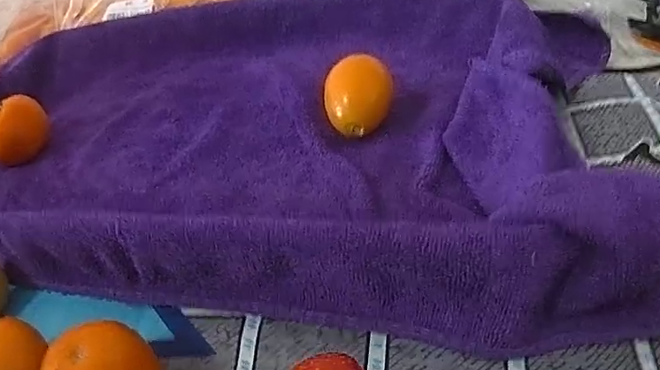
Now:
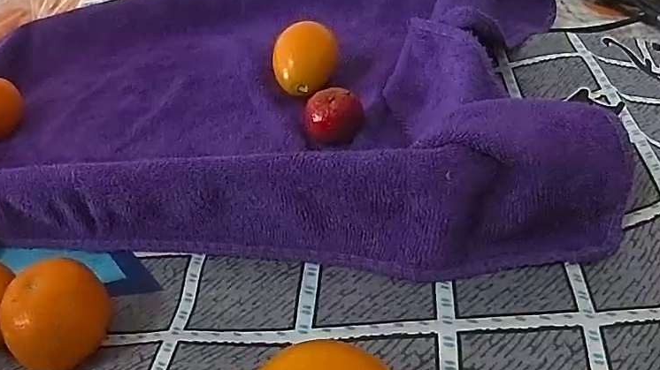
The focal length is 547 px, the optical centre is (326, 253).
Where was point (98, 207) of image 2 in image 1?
[144, 262]
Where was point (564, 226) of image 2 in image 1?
[638, 303]
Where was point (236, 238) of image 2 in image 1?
[297, 304]
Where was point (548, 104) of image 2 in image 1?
[627, 173]
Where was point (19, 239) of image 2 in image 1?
[52, 283]
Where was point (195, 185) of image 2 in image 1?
[256, 250]
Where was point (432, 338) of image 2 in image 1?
out of view
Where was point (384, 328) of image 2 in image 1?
out of view
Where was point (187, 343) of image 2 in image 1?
out of view
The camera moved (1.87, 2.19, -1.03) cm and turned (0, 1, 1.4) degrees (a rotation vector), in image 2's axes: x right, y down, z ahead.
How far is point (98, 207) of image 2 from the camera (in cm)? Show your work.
In image 1: (144, 262)
Lens distortion: too large to triangulate
Depth by eye ≈ 18.9 cm
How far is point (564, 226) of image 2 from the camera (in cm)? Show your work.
In image 1: (638, 303)
Lens distortion: too large to triangulate
Depth by eye ≈ 15.9 cm
